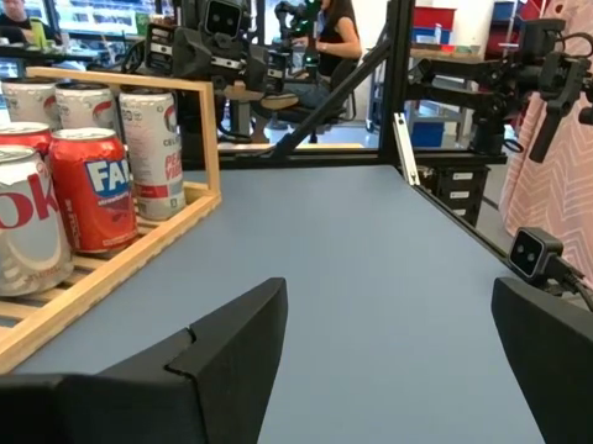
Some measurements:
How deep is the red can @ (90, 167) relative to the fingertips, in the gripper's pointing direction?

26.8 cm forward.

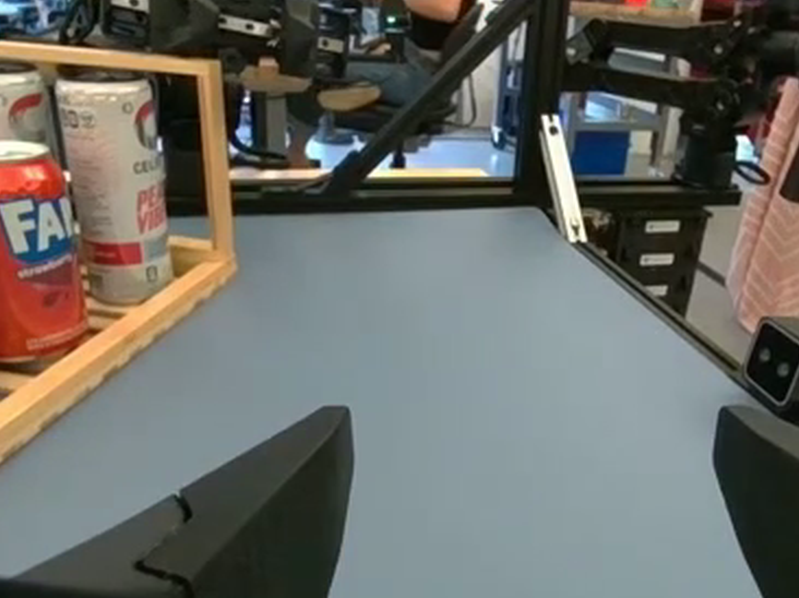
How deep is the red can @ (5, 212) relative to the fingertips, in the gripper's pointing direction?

26.8 cm forward.

